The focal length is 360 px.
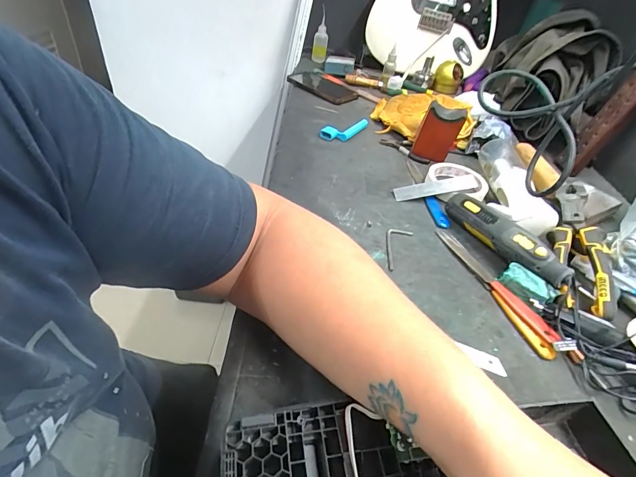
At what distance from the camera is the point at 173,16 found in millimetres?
1053

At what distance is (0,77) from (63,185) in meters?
0.06

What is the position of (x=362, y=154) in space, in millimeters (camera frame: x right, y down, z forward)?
(78, -149, 634)

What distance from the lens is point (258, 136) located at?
1.14 meters

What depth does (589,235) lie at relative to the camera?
1.476ft

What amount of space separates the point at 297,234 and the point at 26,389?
19.1cm

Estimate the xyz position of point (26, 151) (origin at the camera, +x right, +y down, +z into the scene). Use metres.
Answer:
(-0.146, -0.043, 0.179)

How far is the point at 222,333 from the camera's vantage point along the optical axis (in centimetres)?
125.0

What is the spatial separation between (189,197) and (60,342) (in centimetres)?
12.1

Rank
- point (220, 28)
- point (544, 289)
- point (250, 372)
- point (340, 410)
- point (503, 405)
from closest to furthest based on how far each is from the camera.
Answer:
point (503, 405) < point (340, 410) < point (250, 372) < point (544, 289) < point (220, 28)

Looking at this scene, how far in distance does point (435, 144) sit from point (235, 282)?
1.459ft

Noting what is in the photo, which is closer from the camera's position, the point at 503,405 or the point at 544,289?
the point at 503,405

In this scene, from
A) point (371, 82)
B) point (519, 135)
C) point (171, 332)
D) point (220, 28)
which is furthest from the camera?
point (171, 332)

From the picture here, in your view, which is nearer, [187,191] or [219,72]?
[187,191]

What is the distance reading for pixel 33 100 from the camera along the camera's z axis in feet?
0.60

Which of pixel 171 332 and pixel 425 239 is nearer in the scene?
pixel 425 239

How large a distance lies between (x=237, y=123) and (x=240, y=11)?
0.31 m

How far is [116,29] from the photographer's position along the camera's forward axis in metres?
1.07

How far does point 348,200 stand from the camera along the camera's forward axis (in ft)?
1.71

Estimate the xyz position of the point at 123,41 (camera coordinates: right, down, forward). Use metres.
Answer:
(-0.595, -0.602, 1.095)

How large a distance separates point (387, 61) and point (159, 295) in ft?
3.41

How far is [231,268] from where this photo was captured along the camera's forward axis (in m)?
0.30

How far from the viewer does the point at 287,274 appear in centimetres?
27.9
